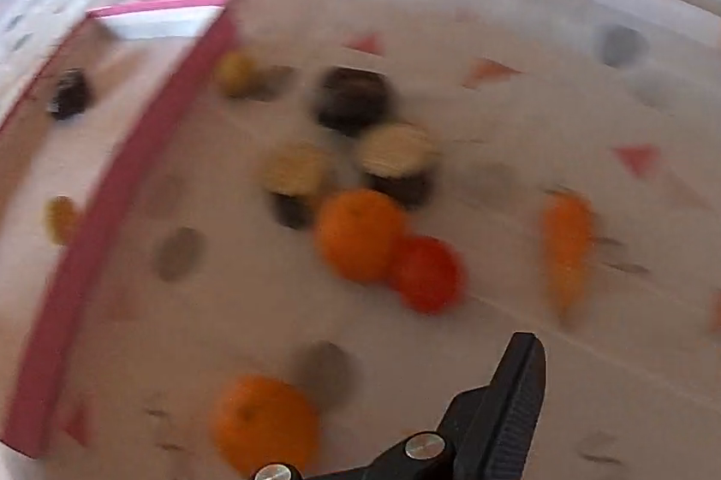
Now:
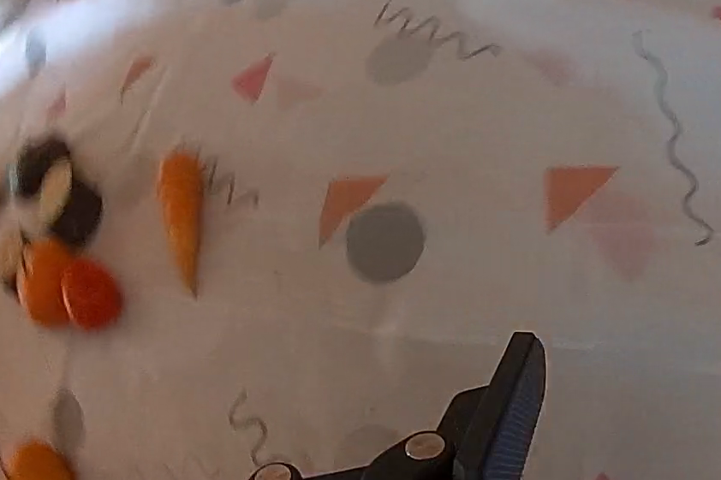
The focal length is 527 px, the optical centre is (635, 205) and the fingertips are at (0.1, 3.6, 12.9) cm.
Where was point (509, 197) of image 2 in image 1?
out of view
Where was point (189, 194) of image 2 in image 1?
[581, 241]
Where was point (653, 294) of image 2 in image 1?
out of view
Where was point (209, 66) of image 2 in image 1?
[586, 118]
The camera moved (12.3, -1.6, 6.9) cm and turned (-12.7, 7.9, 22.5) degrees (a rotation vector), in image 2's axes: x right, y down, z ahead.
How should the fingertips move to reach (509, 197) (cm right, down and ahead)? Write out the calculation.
Same point in image 1: out of view, so can't triangulate
Estimated depth ≈ 18.1 cm
Right of the camera = (x − centre x) × depth / focal length = (509 − 635) × 18.1 / 527 = -4.3 cm
Down from the camera = (y − centre y) × depth / focal length = (197 − 205) × 18.1 / 527 = -0.3 cm
From the fingertips = (right, down, depth) − fingertips = (-4.3, -0.3, 18.1) − (0.1, 3.6, 12.9) = (-4.4, -3.9, 5.2) cm
Would closing now pinch that exact spot? no
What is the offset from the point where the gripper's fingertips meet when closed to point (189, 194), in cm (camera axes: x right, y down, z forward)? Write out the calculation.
Same point in image 1: (581, 241)
Lens distortion: too large to triangulate
Estimated depth ≈ 15.5 cm
Right of the camera ≈ -17.9 cm
Down from the camera ≈ -0.4 cm
From the fingertips = (right, down, depth) − fingertips = (-17.9, -0.4, 15.5) − (0.1, 3.6, 12.9) = (-18.0, -4.0, 2.6) cm
Would closing now pinch that exact spot? no
